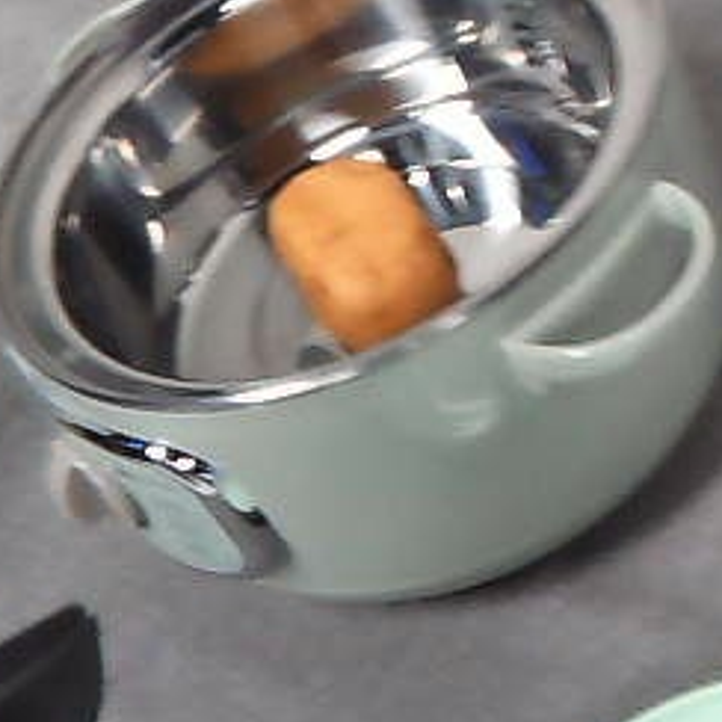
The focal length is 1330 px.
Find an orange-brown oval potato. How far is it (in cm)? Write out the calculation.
Position in the image: (362, 252)
Endpoints: (299, 284), (420, 210)
Span in pixels = √((420 − 299)² + (284 − 210)²) = 142 px
True span ≈ 4.9 cm
Distance = focal length × true span / span in pixels = 1330 × 4.9 / 142 = 45.9 cm
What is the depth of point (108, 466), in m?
0.409
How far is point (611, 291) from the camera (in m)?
0.385
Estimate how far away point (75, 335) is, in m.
0.423
